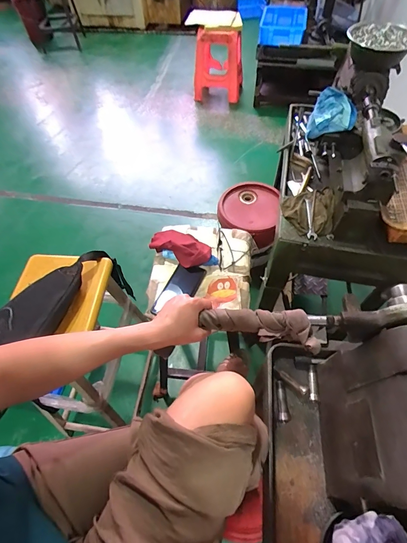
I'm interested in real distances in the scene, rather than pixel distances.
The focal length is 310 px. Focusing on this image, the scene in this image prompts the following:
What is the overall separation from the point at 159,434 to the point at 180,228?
2.017 feet

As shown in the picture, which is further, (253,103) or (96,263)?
(253,103)

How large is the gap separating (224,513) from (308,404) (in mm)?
315

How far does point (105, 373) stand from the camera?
82.4 centimetres

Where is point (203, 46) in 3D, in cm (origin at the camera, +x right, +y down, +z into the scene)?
(-0.2, -176.0, 242.8)

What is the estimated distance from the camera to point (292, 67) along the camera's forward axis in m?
2.237

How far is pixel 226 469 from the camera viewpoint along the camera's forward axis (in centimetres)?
36.6

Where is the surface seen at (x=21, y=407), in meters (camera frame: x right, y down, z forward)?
(-0.735, 0.552, 1.258)

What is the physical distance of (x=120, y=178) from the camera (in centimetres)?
204.6

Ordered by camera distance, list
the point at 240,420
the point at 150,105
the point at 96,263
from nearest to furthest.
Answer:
the point at 240,420, the point at 96,263, the point at 150,105

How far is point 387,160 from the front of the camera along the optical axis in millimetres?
655

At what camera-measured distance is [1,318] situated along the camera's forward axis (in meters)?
0.662

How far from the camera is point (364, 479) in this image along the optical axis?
1.445ft

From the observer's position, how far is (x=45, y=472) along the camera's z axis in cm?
40.0

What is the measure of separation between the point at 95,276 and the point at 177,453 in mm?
502

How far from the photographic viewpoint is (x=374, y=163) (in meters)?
0.664

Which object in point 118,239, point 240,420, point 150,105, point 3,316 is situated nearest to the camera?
point 240,420

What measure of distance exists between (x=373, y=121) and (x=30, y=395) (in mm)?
886

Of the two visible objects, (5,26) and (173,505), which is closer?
(173,505)

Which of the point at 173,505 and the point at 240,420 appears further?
the point at 240,420

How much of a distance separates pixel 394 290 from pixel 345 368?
154 millimetres

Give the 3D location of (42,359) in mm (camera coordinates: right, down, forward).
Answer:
(-197, 108, 381)

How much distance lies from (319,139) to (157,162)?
1429mm
